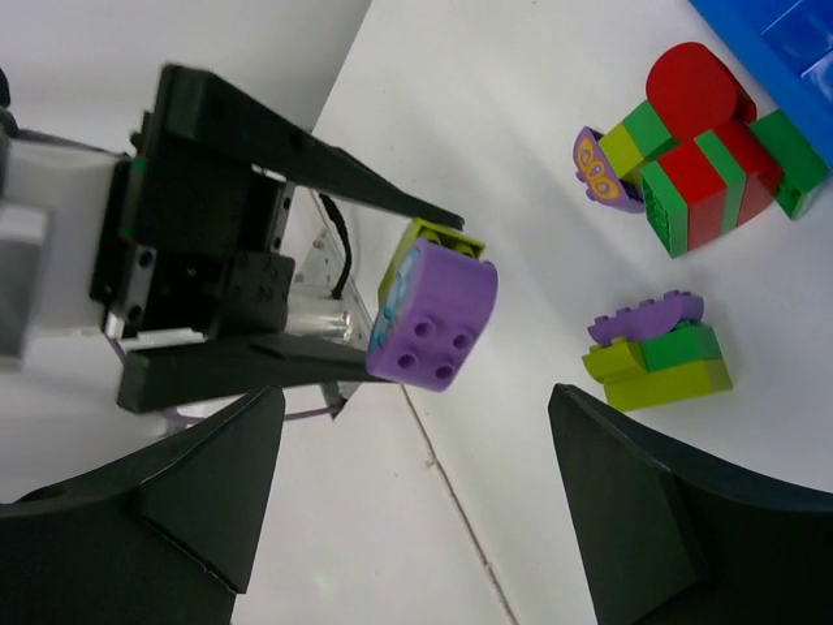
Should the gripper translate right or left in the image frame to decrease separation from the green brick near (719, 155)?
Right.
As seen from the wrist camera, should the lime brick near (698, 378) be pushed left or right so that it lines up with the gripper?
Left.
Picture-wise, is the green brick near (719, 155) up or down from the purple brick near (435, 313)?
Up.
